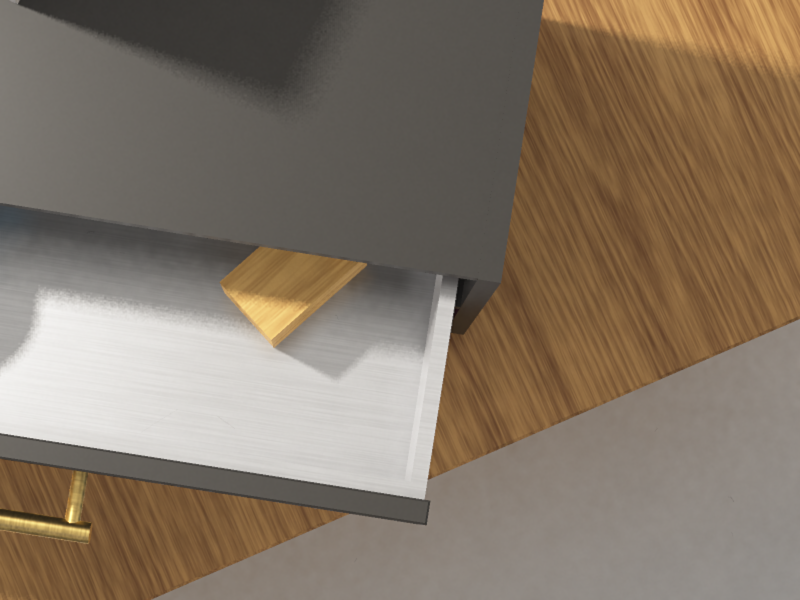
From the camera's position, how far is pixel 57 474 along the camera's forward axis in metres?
1.401

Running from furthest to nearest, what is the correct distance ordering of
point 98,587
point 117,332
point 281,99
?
1. point 98,587
2. point 117,332
3. point 281,99

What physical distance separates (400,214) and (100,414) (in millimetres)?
235

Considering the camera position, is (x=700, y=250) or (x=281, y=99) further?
(x=700, y=250)

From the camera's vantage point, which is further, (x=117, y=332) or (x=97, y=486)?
(x=97, y=486)

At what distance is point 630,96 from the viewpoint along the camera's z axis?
1.432m

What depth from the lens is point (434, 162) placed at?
43.46 inches

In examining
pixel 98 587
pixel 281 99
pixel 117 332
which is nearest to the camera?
pixel 281 99

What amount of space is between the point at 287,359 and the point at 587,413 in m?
0.829

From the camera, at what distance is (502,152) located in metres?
1.105

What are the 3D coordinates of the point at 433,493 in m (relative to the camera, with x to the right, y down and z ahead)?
(0.030, 0.170, 2.028)

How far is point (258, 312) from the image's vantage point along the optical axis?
118.8 centimetres

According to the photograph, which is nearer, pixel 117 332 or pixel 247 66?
pixel 247 66

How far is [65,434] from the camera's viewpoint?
1126mm

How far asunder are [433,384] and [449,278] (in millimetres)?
53

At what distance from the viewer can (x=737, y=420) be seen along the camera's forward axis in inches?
80.38

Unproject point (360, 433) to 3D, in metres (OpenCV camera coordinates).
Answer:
(-0.021, 0.072, 1.241)

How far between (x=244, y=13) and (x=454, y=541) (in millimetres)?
989

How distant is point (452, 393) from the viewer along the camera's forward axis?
1412mm

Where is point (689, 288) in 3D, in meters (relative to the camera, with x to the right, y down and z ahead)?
(0.179, -0.007, 1.422)

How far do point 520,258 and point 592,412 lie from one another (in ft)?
2.091

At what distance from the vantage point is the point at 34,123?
1.100m

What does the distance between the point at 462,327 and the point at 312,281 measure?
0.644 feet
